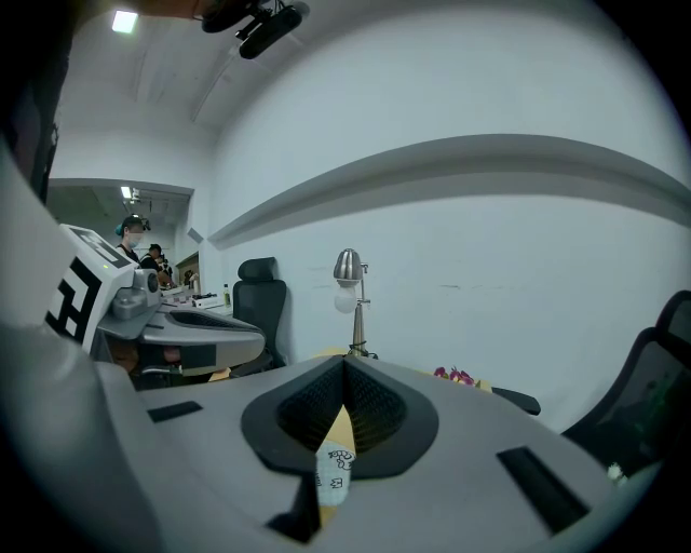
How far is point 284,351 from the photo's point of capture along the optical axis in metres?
1.154

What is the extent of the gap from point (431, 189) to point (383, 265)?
0.376 m

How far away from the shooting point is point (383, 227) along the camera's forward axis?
2.261 ft

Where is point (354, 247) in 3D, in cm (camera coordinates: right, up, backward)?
(5.6, 13.1, -77.5)

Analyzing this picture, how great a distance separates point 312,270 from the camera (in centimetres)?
93.0

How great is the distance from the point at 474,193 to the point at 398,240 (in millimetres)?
357

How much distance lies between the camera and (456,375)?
23.9cm

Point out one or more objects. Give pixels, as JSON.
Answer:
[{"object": "pouch", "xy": [335, 473]}]

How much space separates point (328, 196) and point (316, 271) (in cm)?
42.6

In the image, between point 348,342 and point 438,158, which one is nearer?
point 438,158

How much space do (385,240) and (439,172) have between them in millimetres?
369

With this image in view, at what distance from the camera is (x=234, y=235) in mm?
1496

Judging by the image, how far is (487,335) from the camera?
1.596 feet

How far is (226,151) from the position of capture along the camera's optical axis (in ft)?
4.481

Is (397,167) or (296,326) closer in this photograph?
(397,167)

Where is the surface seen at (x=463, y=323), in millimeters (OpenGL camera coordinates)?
(473, -190, -538)

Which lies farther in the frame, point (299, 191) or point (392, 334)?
point (299, 191)

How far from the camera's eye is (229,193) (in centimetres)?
123.3
